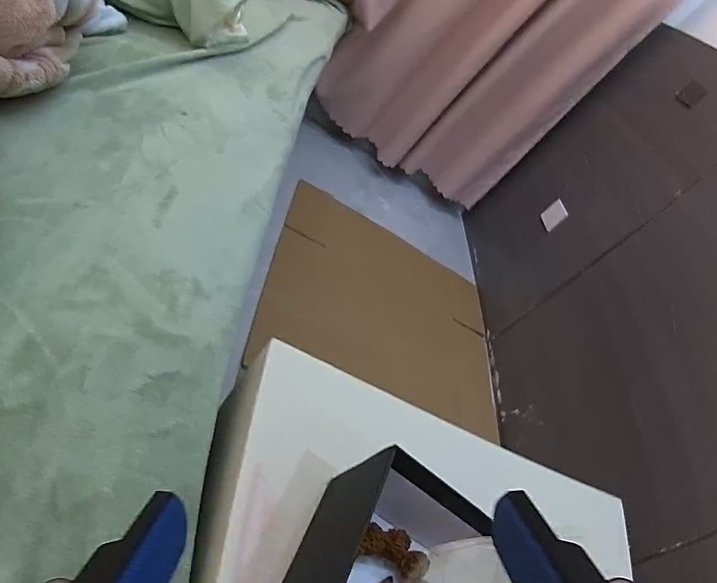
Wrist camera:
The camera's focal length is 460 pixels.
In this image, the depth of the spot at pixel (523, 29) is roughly 47.8 inches.
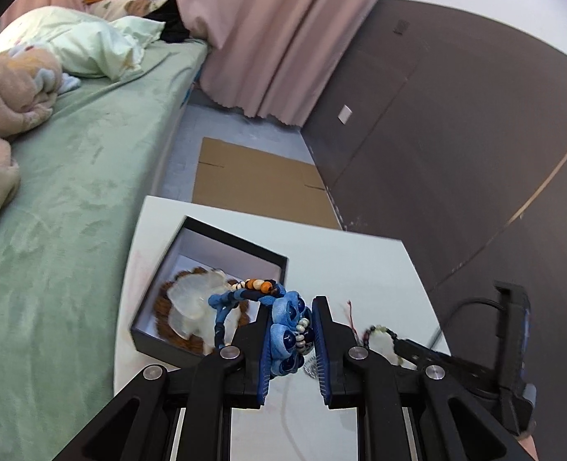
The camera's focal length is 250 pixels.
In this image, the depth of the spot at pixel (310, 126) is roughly 63.3 inches.
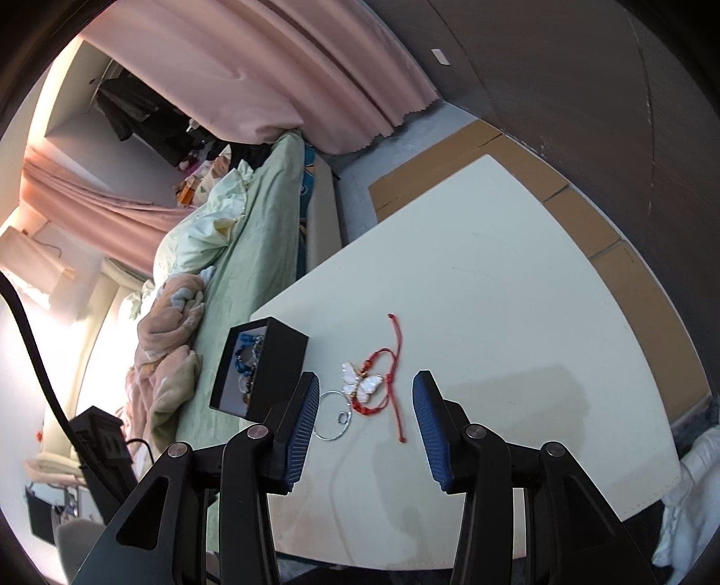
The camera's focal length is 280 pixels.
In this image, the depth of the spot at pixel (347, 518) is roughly 7.4 inches.
